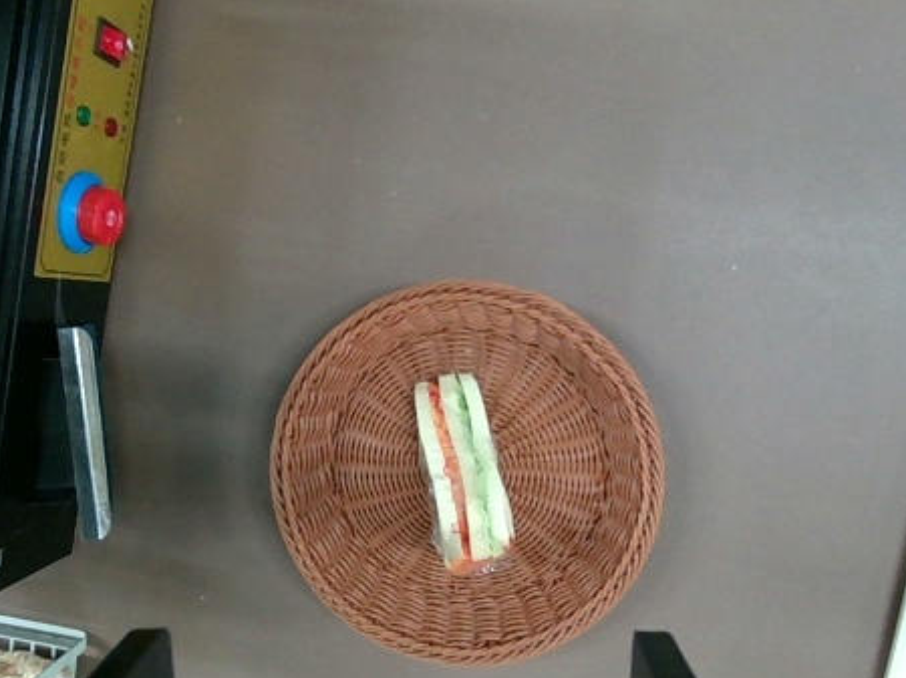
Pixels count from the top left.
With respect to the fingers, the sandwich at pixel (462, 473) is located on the right.
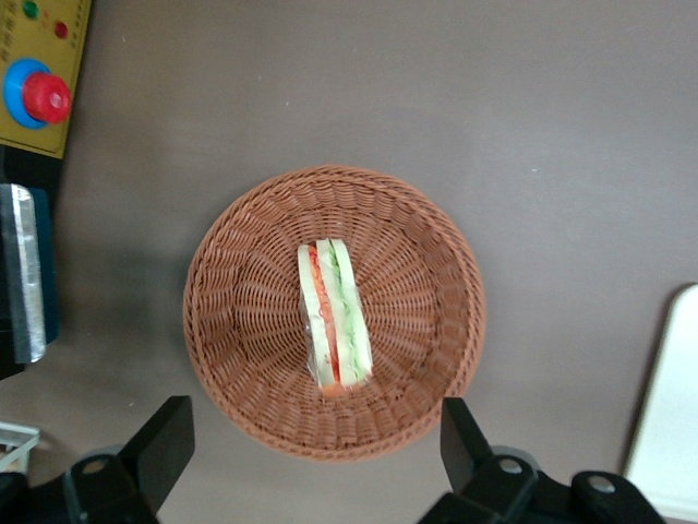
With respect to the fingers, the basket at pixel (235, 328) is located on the left.
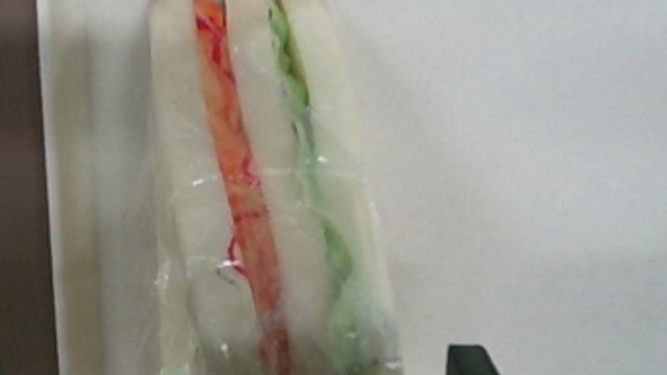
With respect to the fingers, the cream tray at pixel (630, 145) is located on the right.
